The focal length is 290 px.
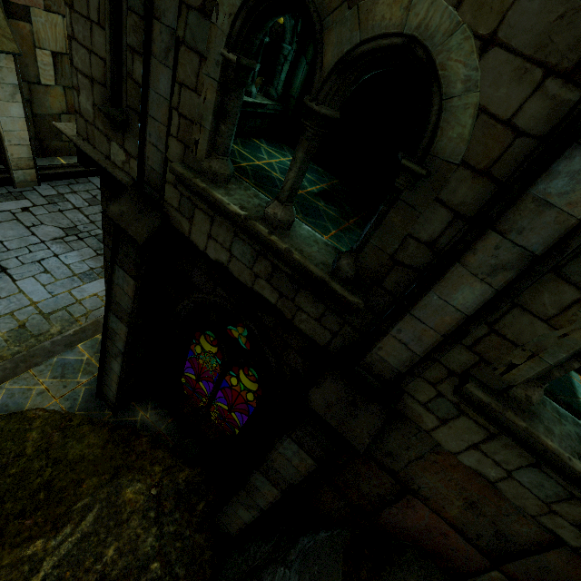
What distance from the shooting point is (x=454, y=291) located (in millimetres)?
2305

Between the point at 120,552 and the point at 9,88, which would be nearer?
the point at 120,552

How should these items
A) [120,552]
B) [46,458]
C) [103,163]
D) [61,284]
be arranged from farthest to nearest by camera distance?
[61,284] → [46,458] → [120,552] → [103,163]

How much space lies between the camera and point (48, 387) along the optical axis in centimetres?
667

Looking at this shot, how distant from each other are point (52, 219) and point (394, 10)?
12779 millimetres

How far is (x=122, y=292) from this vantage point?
4848 mm

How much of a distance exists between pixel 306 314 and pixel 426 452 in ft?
6.80

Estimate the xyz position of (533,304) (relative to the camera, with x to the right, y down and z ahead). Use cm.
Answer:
(183, 11, 219)

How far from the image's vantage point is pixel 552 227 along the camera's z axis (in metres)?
1.84

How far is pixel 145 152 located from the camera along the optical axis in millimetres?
3781

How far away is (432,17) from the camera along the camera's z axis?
183 centimetres

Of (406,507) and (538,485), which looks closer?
(538,485)

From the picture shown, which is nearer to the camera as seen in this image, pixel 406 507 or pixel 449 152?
pixel 449 152

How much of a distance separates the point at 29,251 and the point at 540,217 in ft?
40.8

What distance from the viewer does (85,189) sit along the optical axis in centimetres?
1243

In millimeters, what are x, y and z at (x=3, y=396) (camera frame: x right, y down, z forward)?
(-6197, 2281, 6266)

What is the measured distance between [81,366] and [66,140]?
34.4ft

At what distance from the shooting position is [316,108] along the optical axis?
240cm

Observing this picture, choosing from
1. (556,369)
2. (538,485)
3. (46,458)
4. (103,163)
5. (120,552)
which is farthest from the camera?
(46,458)

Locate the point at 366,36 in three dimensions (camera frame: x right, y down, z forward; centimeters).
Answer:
(53, -179, 204)

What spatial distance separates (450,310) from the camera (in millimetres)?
2381

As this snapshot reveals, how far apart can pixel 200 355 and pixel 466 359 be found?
759cm

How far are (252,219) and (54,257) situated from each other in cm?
969
